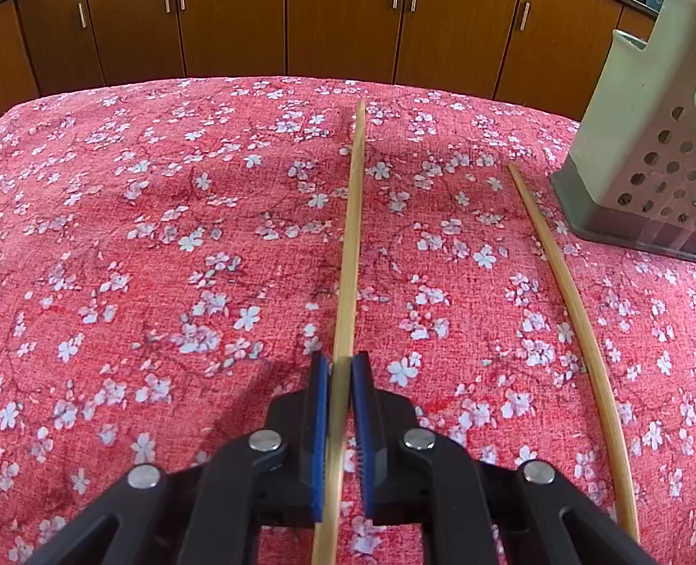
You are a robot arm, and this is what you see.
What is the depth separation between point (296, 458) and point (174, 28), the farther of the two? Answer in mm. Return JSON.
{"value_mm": 976}
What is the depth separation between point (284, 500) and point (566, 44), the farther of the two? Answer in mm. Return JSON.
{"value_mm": 979}
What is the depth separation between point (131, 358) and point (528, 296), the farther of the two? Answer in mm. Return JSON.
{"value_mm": 33}
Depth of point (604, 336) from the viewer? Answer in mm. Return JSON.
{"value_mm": 148}
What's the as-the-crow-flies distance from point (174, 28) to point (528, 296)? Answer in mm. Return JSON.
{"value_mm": 1442}
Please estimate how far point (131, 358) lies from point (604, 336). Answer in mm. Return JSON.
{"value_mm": 197}
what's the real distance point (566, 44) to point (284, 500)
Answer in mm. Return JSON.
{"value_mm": 1550}
